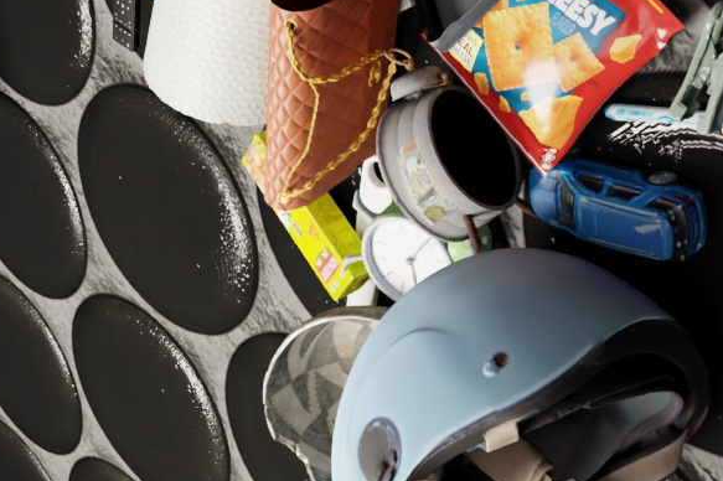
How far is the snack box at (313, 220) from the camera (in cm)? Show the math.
Endpoints: (256, 134), (360, 288)
Actual span ≈ 15.2 cm
Apparent span = √((360 - 256)² + (288 - 134)²) = 186 px
Focal length ≈ 1140 px
Depth = focal length × actual span / apparent span = 1140 × 15.2 / 186 = 93.2 cm
